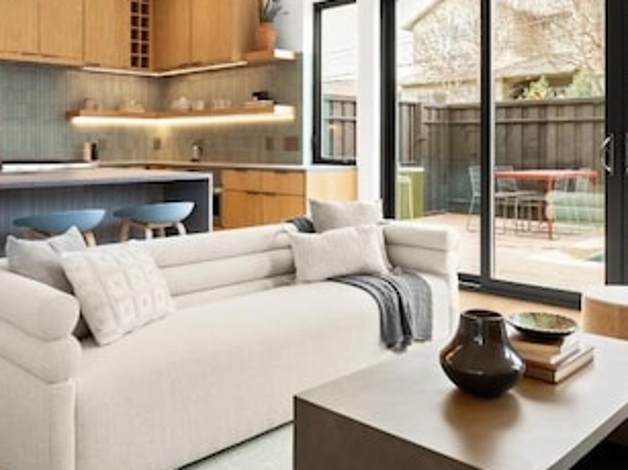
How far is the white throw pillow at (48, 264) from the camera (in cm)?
237.7
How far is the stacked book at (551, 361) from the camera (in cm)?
202.9
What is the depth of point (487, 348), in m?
1.86
